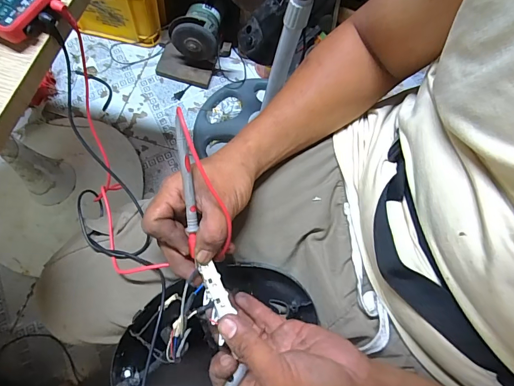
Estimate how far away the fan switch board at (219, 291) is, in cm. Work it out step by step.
Edges: (204, 264), (224, 316)
Real span: about 5.1 cm
Span in the image = sqrt((224 - 204)^2 + (316 - 264)^2) = 56 px
Focal length: about 350 px
Distance from the camera = focal length * real span / span in the image = 350 * 5.1 / 56 = 31.9 cm
